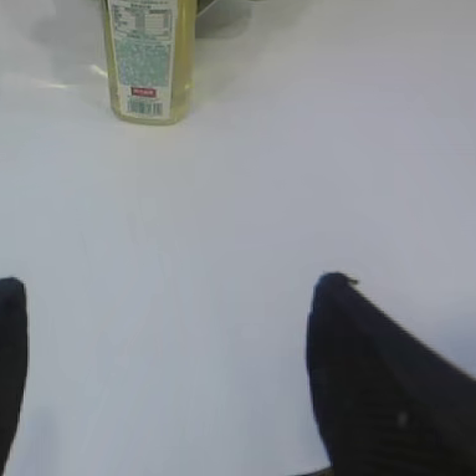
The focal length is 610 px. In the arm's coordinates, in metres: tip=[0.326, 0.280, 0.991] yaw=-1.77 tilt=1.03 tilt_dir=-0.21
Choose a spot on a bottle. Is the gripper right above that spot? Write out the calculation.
Bottle: at (151, 10)
Spot straight below the gripper: below the picture
Offset right in the picture ≈ -0.006 m
Offset up in the picture ≈ 0.256 m
Picture right, in the arm's axes = (cos(yaw), sin(yaw)) = (cos(-1.77), sin(-1.77)) = (-0.198, -0.980)
Picture up, in the arm's axes = (-sin(yaw), cos(yaw)) = (0.980, -0.198)
Move = offset right × picture right + offset up × picture up = -0.006 × (-0.198, -0.980) + 0.256 × (0.980, -0.198) = (0.252, -0.045) m
Target = tip + move = (0.326, 0.280) + (0.252, -0.045) = (0.578, 0.235) m
Length of the move = √(0.252² + (-0.045)²) = 0.256 m
Lined up (within 0.02 m)? 0.256 ≥ 0.02, so no
